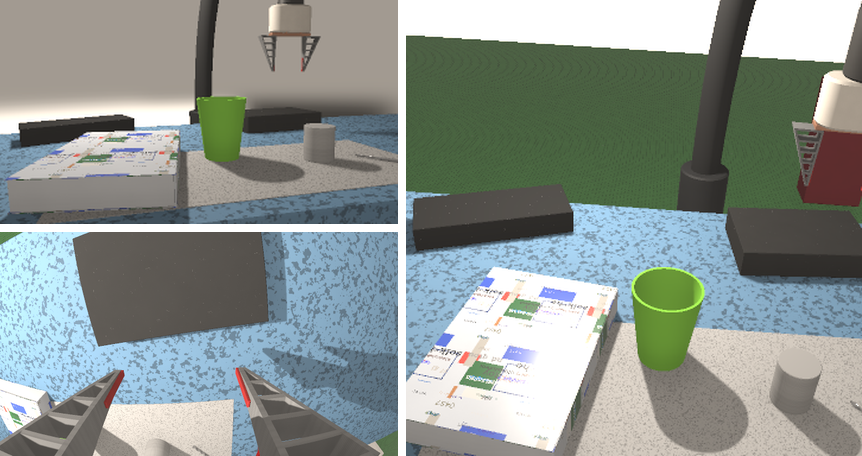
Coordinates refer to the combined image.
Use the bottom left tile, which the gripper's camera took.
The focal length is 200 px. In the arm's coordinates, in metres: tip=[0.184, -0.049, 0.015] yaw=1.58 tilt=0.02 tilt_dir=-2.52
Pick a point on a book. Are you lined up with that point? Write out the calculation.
Book: pixel (21, 404)
Where the gripper would land: (186, 323)
Error right in the picture ≈ -0.317 m
Error up in the picture ≈ -0.137 m
Picture right, in the arm's axes = (cos(yaw), sin(yaw)) = (cos(1.58), sin(1.58)) = (-0.009, 1.000)
Picture up, in the arm's axes = (-sin(yaw), cos(yaw)) = (-1.000, -0.009)
Move = error right × picture right + error up × picture up = -0.317 × (-0.009, 1.000) + (-0.137) × (-1.000, -0.009) = (0.140, -0.316) m
New position = tip + move = (0.184, -0.049) + (0.140, -0.316) = (0.324, -0.365) m
Length of the move = √(0.140² + (-0.316)²) = 0.346 m
Lined up (within 0.02 m)? 0.346 ≥ 0.02, so no
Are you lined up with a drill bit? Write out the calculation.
Drill bit: pixel (201, 451)
Where the gripper would land: (186, 323)
Error right in the picture ≈ 0.013 m
Error up in the picture ≈ -0.253 m
Picture right, in the arm's axes = (cos(yaw), sin(yaw)) = (cos(1.58), sin(1.58)) = (-0.009, 1.000)
Picture up, in the arm's axes = (-sin(yaw), cos(yaw)) = (-1.000, -0.009)
Move = error right × picture right + error up × picture up = 0.013 × (-0.009, 1.000) + (-0.253) × (-1.000, -0.009) = (0.253, 0.015) m
New position = tip + move = (0.184, -0.049) + (0.253, 0.015) = (0.437, -0.034) m
Length of the move = √(0.253² + 0.015²) = 0.253 m
Lined up (within 0.02 m)? 0.253 ≥ 0.02, so no
